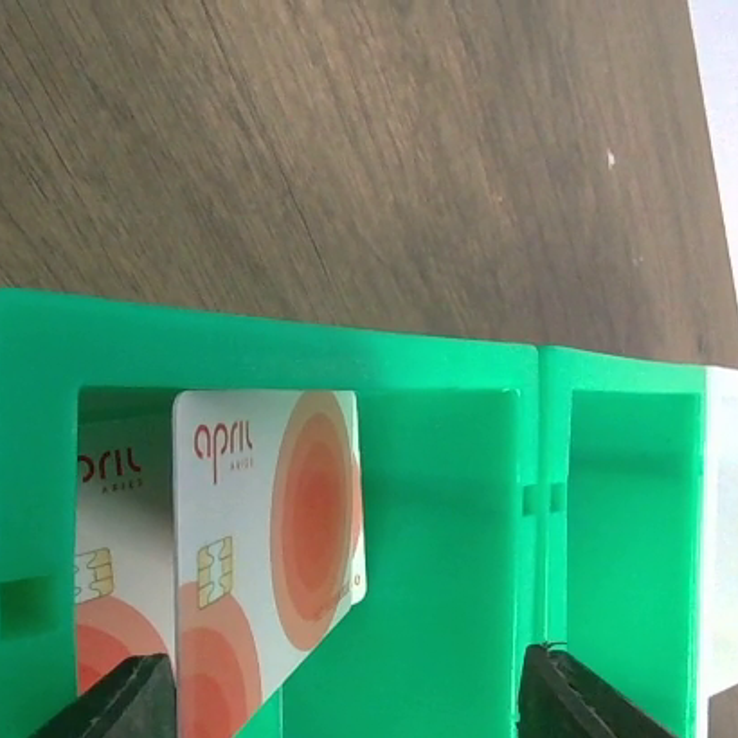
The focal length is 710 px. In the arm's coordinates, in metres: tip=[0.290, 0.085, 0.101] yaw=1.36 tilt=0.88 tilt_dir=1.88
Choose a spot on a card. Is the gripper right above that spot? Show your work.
Card: pixel (267, 467)
Going straight down, the gripper lands at: (221, 647)
Offset right in the image ≈ 0.015 m
Offset up in the image ≈ 0.029 m
Image right, in the arm's axes = (cos(yaw), sin(yaw)) = (cos(1.36), sin(1.36)) = (0.209, 0.978)
Image up, in the arm's axes = (-sin(yaw), cos(yaw)) = (-0.978, 0.209)
Move = offset right × image right + offset up × image up = 0.015 × (0.209, 0.978) + 0.029 × (-0.978, 0.209) = (-0.025, 0.021) m
Goal = tip + move = (0.290, 0.085) + (-0.025, 0.021) = (0.265, 0.106) m
Distance to move = √((-0.025)² + 0.021²) = 0.033 m
Lined up (within 0.02 m)? 0.033 ≥ 0.02, so no
